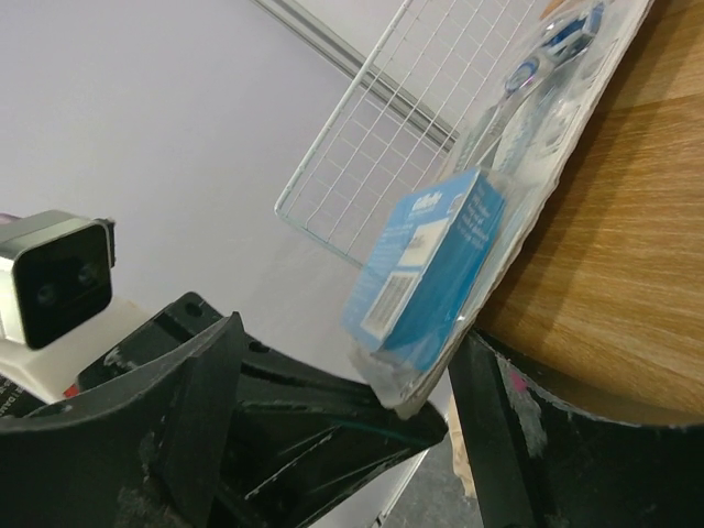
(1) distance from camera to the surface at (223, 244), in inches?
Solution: 27.0 inches
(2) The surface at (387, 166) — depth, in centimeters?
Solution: 72.5 centimeters
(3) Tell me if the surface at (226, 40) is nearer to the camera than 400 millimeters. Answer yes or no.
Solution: no
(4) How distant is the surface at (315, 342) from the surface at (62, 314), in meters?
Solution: 0.601 meters
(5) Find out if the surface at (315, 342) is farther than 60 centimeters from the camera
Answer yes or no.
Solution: yes
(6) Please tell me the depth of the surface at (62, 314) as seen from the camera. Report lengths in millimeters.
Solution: 166 millimeters
